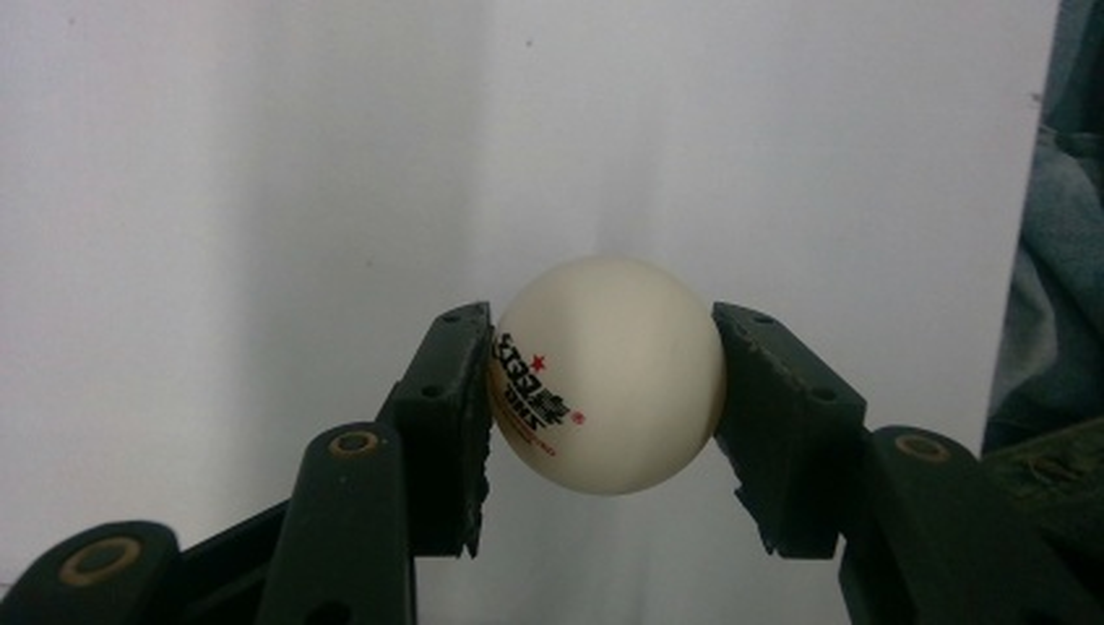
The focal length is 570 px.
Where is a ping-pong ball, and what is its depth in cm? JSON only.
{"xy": [607, 355], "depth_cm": 6.7}
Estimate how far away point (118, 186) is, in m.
0.157
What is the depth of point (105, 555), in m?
0.052
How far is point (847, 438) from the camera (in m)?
0.068
